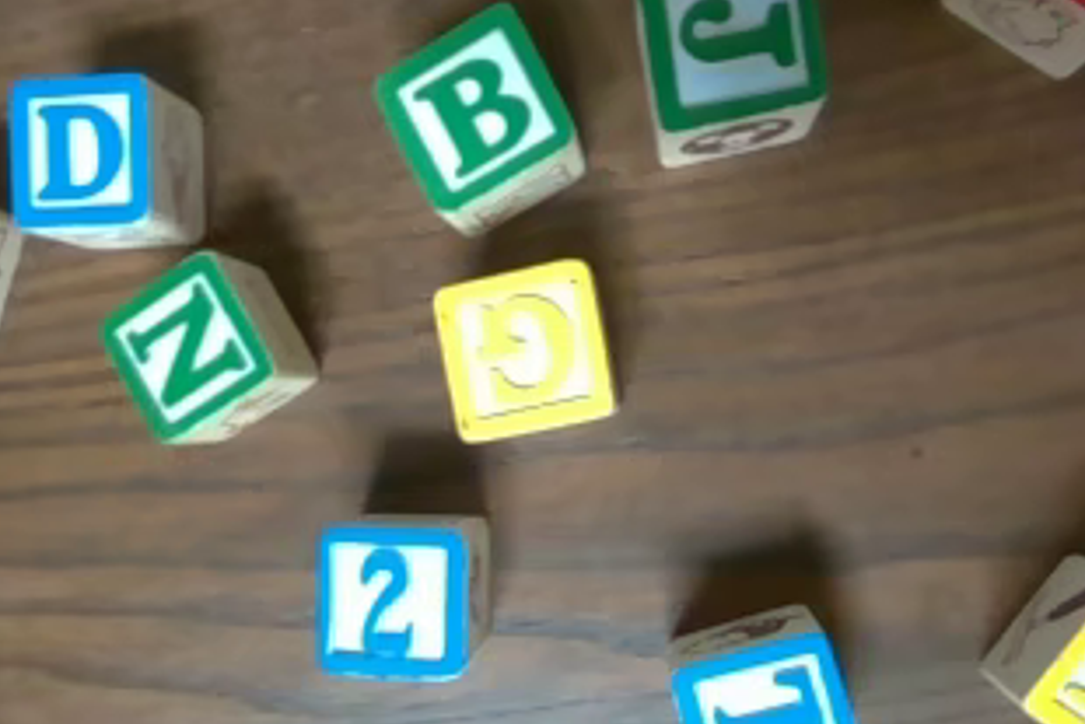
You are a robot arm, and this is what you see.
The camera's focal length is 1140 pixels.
- the yellow block at pixel column 523, row 327 measured width: 3 cm.
- the yellow block at pixel column 523, row 327 to the green-lettered cube at pixel column 467, row 96 dist: 4 cm.
- the green-lettered cube at pixel column 467, row 96 distance to camera: 21 cm.
